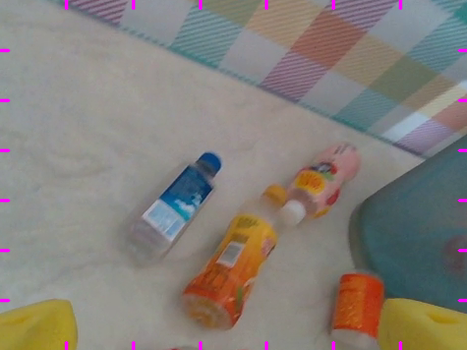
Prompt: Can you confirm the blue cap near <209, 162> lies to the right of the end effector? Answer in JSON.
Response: {"estimate": false}

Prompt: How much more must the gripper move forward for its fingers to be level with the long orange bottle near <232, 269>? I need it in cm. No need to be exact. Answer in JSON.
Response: {"estimate_cm": 26}

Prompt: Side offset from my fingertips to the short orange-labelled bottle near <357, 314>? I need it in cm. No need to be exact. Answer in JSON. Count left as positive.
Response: {"left_cm": -16}

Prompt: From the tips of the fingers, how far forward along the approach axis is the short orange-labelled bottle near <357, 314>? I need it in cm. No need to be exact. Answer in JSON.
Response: {"estimate_cm": 28}

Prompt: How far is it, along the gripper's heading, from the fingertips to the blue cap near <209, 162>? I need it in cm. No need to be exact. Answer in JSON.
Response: {"estimate_cm": 38}

